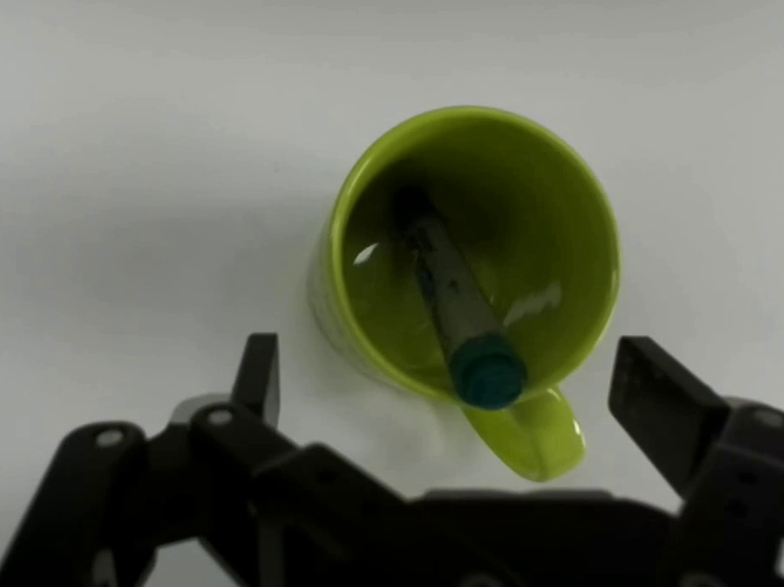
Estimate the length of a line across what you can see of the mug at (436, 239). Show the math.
Physical size: about 8.6 cm
Endpoints: (345, 180), (595, 342)
Size in pixels = sqrt((595 - 345)^2 + (342 - 180)^2) = 298 px
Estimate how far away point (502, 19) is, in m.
0.284
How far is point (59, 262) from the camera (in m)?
0.255
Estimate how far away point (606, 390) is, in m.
0.274
